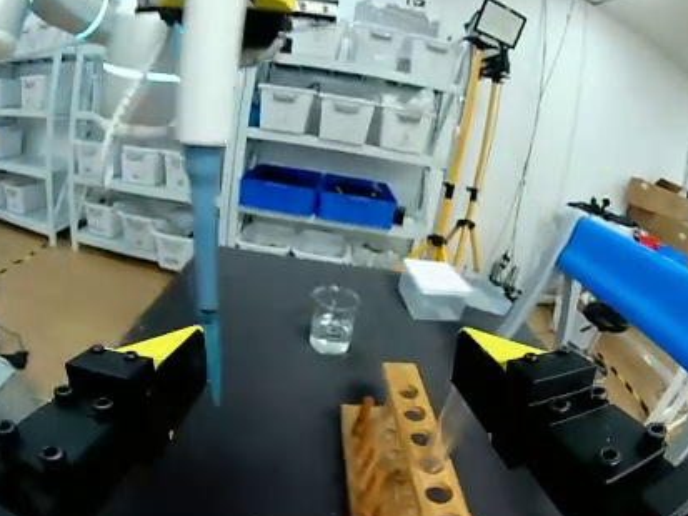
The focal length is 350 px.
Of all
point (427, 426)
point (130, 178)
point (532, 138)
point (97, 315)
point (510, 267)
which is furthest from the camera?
point (510, 267)

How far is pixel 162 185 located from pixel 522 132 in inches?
99.51

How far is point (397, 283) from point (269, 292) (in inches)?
10.89

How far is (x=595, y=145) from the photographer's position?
7.670ft

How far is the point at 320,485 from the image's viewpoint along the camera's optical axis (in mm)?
291

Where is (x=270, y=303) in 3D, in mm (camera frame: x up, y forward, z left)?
(-80, 593, 125)

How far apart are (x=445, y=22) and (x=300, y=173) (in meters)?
1.490

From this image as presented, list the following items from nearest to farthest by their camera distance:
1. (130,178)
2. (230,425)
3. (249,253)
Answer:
1. (230,425)
2. (249,253)
3. (130,178)

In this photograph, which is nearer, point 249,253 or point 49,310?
point 249,253

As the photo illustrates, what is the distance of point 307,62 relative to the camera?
1581mm

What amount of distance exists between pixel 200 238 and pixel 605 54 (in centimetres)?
345.4

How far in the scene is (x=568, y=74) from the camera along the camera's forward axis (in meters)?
2.111

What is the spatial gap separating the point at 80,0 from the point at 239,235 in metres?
1.709

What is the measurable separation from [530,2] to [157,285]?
10.893 feet

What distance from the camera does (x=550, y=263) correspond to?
377 mm

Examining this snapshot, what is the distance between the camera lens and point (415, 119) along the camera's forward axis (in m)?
1.656

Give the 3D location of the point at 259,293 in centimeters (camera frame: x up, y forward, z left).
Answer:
(-6.6, 61.6, 15.1)

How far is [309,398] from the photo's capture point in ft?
1.328

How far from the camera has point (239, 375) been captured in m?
0.417

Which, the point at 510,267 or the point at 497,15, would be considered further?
the point at 510,267

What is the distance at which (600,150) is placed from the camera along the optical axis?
7.727 feet

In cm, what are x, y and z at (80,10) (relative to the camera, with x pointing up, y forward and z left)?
(38.5, 34.2, 43.6)

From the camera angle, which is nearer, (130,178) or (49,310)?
(49,310)
